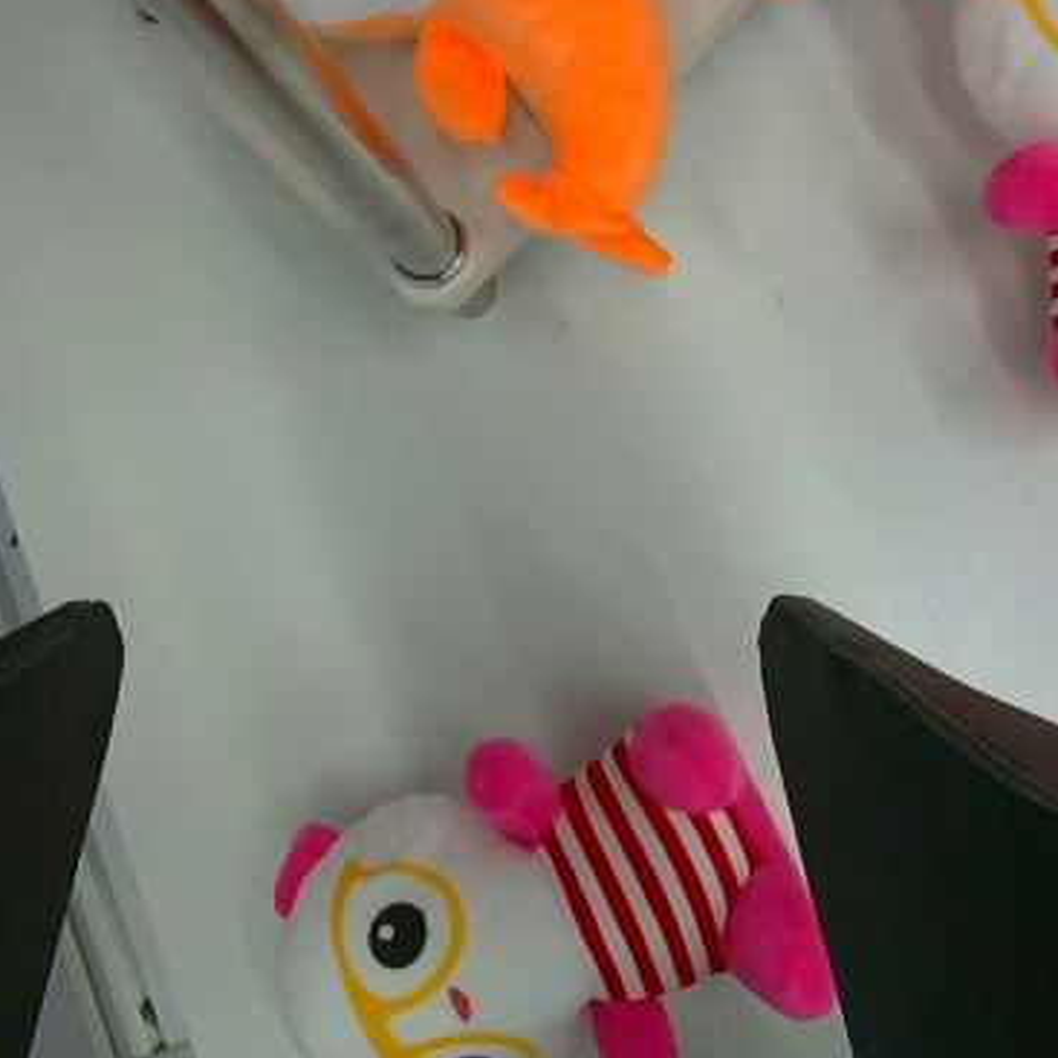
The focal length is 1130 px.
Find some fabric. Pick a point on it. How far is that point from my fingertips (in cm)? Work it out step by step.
Where the fingertips would meet: pixel (435, 630), depth ≈ 14.9 cm
Fabric: pixel (648, 874), depth ≈ 37.7 cm
Ahead = object depth − fingertip depth = 37.7 − 14.9 = 22.8 cm
Right of the fingertips ≈ 7.3 cm
Down from the fingertips ≈ 11.1 cm
Total distance = √(ahead² + right² + down²) = √(22.8² + 7.3² + 11.1²) = 26.4 cm
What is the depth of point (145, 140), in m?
0.526
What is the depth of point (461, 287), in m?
0.415
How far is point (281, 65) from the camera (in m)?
0.258
